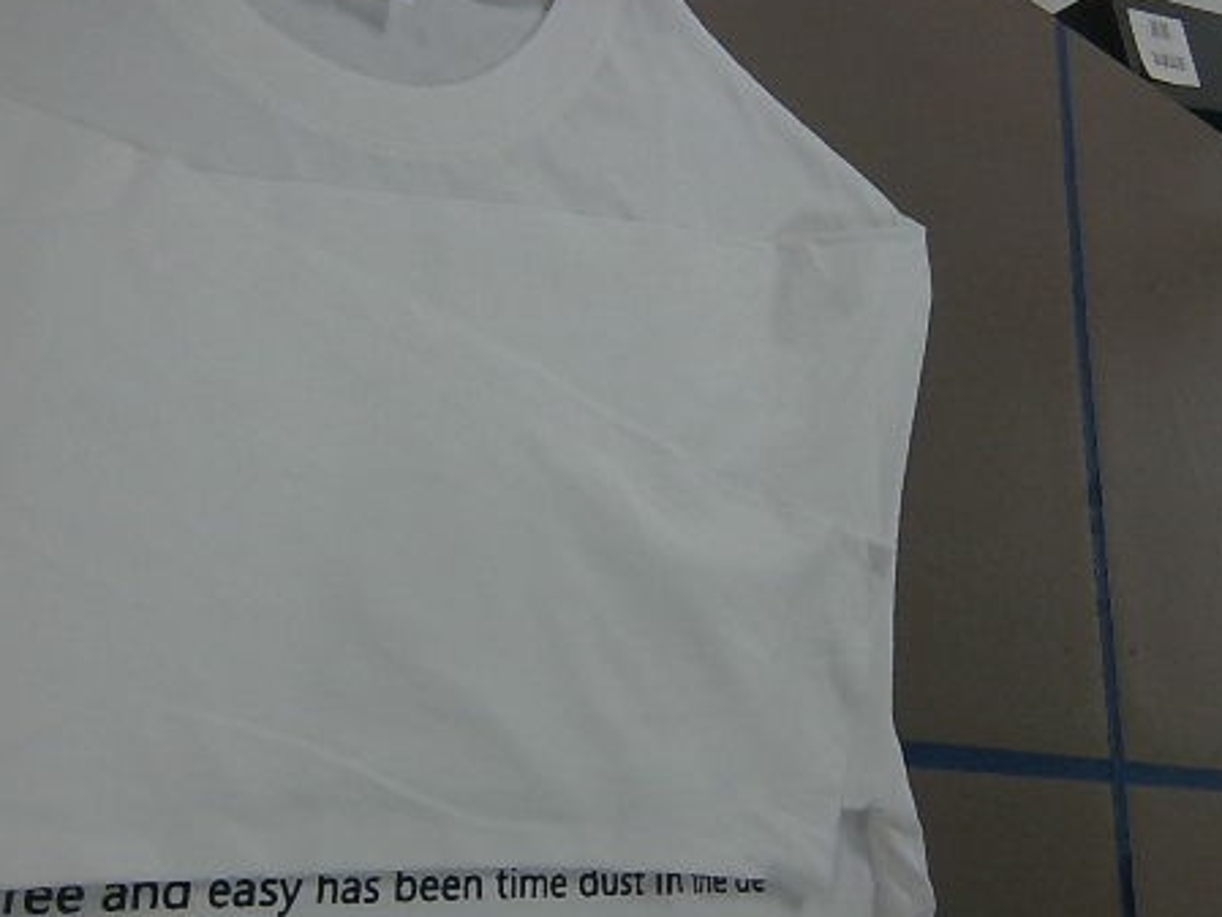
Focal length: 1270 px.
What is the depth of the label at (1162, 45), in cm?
89.4
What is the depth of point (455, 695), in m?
0.365
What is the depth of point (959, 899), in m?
0.490
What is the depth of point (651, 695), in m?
0.410
